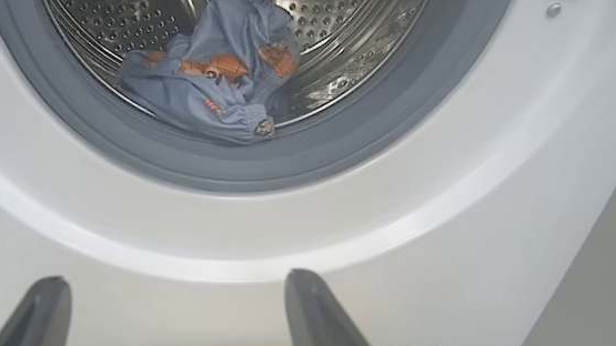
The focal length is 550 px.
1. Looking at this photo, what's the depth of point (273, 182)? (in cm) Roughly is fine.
Around 41 centimetres
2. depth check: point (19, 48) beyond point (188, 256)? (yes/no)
No
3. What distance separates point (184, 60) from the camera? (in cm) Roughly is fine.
Around 45 centimetres
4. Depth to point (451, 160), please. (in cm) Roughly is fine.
Around 43 centimetres
